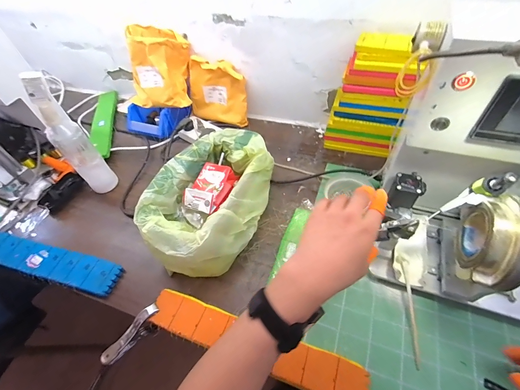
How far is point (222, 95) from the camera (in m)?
0.710
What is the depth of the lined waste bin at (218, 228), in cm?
53.4
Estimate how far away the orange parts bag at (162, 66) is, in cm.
70.7
